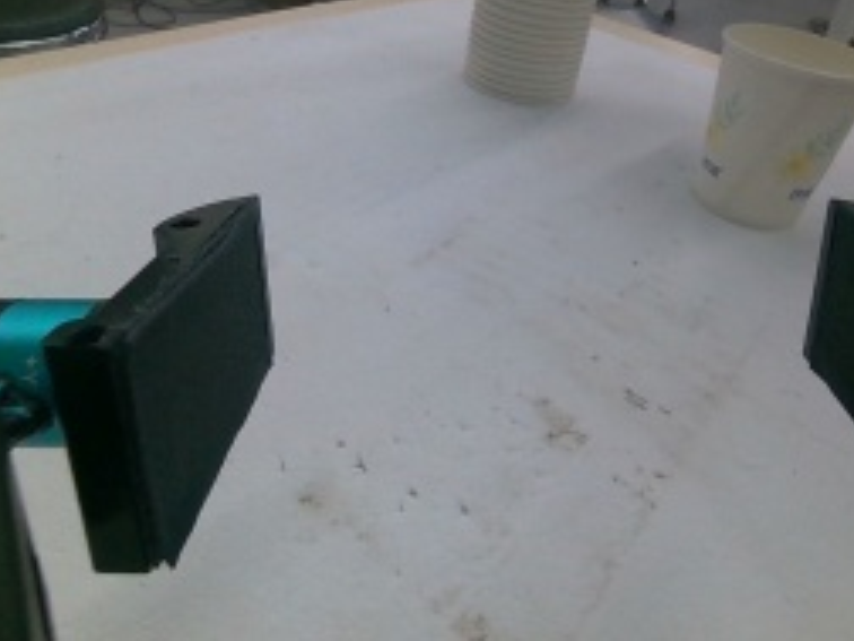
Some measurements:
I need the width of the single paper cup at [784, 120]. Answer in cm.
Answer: Roughly 5.7 centimeters.
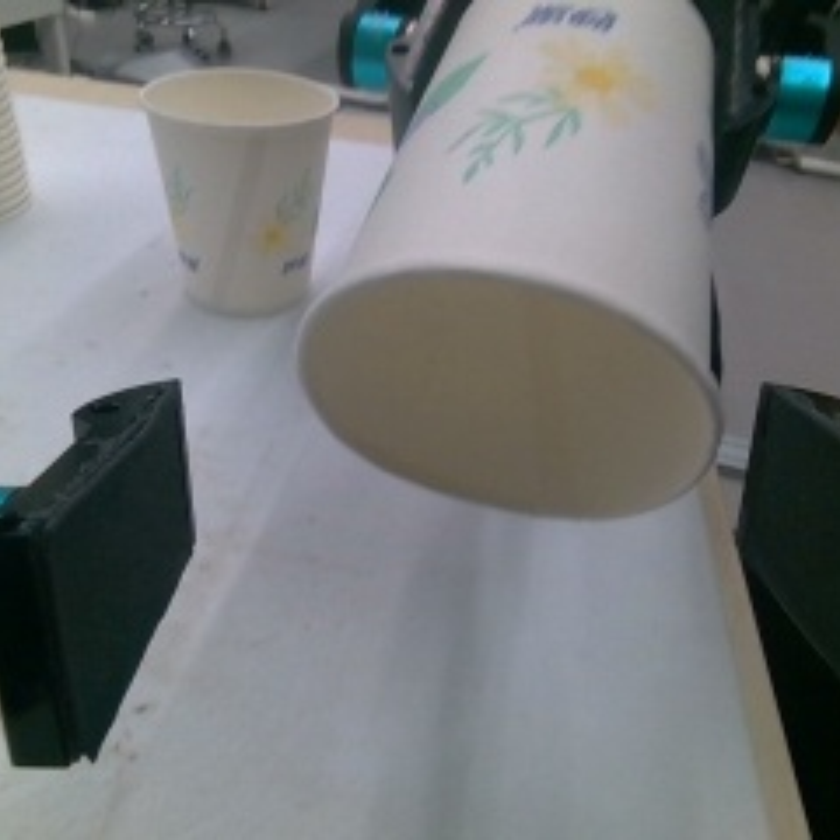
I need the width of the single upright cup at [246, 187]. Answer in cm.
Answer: Roughly 5.8 centimeters.
